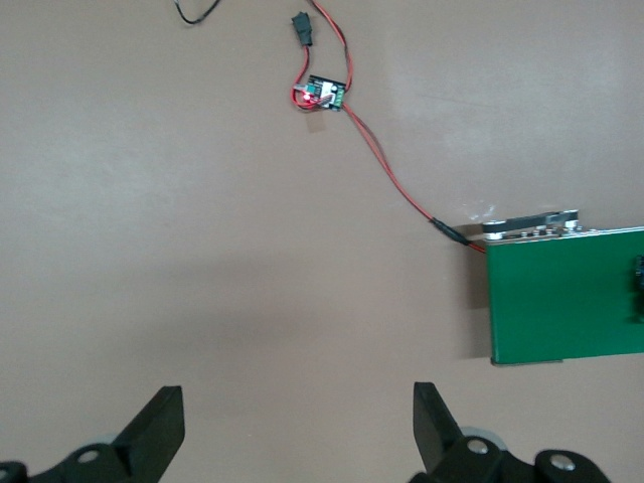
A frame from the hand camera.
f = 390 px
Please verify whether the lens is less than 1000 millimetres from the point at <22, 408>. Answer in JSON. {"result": true}
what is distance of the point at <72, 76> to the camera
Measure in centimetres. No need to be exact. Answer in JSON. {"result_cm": 52}
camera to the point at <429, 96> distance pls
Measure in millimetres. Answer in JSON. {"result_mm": 497}
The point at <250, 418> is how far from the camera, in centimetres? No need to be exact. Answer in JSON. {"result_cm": 58}
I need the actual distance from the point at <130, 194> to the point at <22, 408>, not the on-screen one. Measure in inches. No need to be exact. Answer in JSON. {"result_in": 15}
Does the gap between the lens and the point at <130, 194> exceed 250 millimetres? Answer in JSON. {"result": true}
